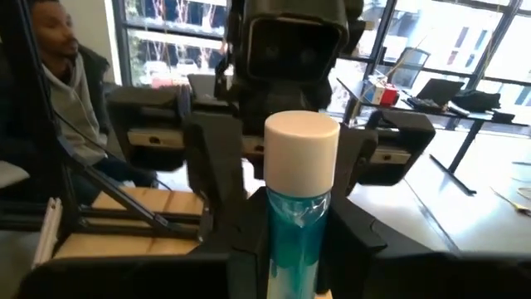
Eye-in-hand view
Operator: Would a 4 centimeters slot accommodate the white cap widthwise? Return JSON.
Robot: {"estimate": true}
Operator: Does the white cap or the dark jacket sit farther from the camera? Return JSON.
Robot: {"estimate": "dark jacket"}
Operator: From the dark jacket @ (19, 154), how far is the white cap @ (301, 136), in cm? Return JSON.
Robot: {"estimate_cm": 133.6}
